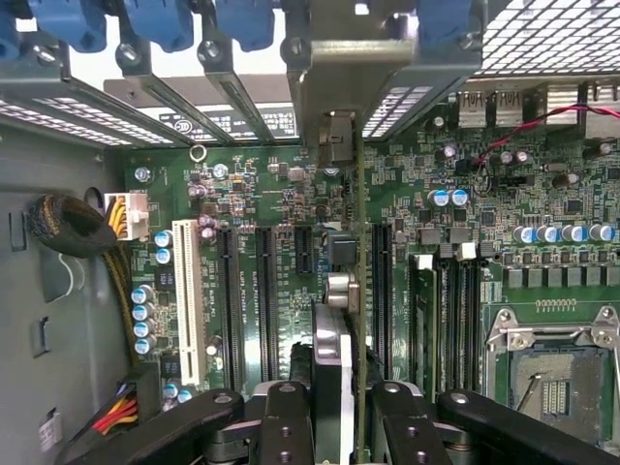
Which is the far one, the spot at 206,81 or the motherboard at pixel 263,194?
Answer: motherboard at pixel 263,194
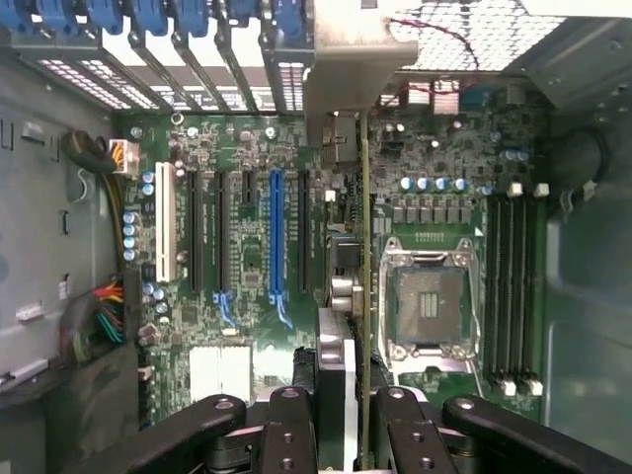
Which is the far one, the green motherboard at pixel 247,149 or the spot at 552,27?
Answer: green motherboard at pixel 247,149
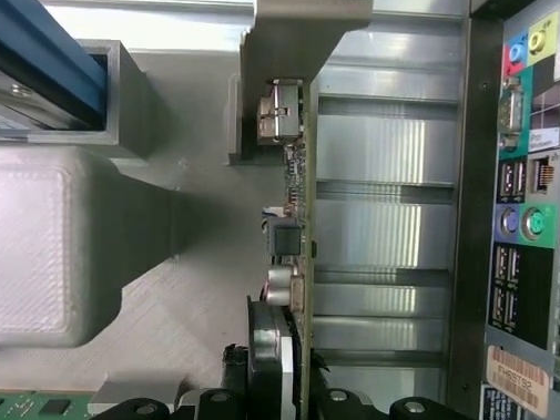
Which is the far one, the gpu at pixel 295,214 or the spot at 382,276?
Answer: spot at 382,276
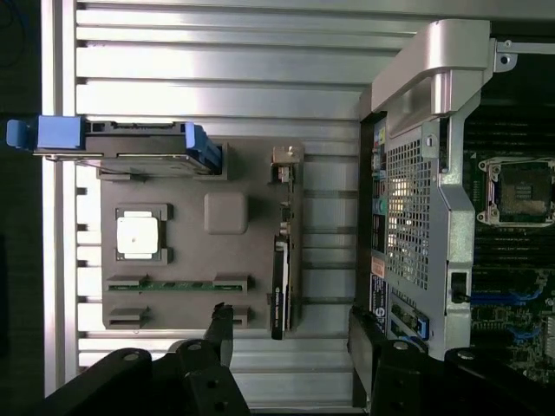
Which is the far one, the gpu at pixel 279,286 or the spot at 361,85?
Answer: spot at 361,85
